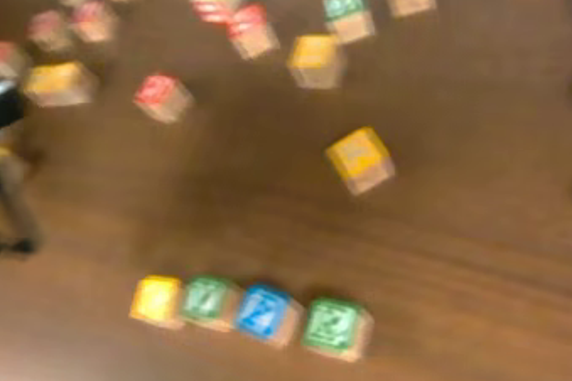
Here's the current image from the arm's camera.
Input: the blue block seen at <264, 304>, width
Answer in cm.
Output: 3cm
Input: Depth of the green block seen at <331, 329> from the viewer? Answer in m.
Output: 0.35m
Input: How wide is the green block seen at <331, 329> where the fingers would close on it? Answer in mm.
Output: 32mm
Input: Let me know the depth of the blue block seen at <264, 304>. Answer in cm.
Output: 38cm
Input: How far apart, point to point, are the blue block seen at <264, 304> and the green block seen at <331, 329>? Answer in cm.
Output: 5cm
